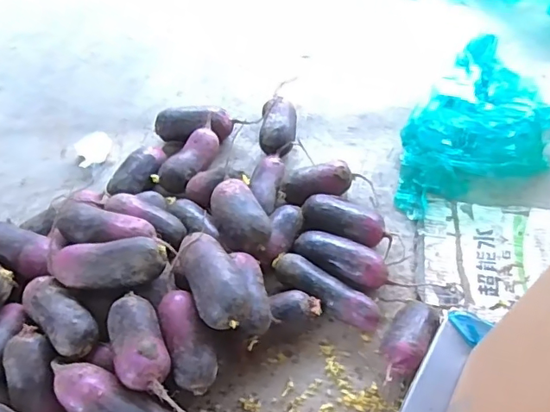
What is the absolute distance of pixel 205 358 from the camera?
0.595 meters

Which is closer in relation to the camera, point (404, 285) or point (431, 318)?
point (431, 318)

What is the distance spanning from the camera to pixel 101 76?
1.073 meters

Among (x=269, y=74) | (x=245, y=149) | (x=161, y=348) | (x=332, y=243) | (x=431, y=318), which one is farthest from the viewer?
(x=269, y=74)

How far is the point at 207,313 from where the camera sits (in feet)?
1.950

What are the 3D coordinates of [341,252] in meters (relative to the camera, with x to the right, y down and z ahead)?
(0.098, 0.069, 0.746)

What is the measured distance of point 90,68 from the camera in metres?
1.091

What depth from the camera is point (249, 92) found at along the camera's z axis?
3.341ft

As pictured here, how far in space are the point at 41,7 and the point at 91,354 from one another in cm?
94.5

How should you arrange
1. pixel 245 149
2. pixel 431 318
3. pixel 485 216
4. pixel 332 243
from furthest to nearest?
pixel 245 149 → pixel 485 216 → pixel 332 243 → pixel 431 318

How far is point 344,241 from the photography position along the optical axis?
0.767 m

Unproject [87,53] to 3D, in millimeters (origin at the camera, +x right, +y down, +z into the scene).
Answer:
(-407, -331, 1121)

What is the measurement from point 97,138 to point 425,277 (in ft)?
2.118

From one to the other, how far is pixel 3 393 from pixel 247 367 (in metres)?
0.312

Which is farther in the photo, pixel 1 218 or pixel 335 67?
pixel 335 67

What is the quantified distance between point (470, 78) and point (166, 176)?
55.0 cm

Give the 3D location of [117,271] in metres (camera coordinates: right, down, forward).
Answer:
(-0.197, 0.082, 0.628)

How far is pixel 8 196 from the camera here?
3.000 ft

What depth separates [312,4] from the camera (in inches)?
45.75

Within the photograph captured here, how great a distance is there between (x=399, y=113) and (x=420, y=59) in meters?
0.159

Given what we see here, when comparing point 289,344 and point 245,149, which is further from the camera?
point 245,149

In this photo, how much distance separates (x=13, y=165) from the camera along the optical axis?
0.978m

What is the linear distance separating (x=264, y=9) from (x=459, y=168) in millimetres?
582
